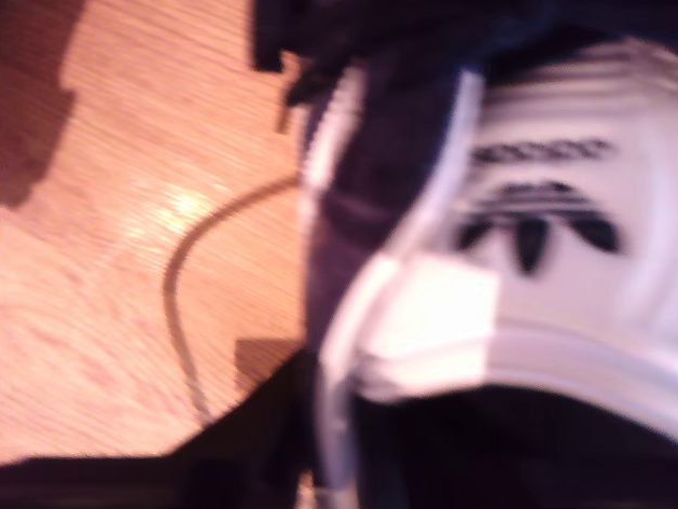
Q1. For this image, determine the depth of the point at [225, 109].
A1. The point at [225, 109] sits about 5.9 in away.

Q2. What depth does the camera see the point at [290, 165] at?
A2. 6.0 in, roughly.

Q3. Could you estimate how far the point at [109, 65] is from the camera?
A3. Depth: 5.9 in.

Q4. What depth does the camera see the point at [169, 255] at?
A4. 6.3 in.

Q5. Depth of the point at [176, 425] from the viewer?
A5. The depth is 6.7 in.

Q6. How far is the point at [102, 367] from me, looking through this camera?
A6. Its depth is about 6.6 in.

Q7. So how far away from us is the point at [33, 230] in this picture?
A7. I'd estimate 6.3 in.

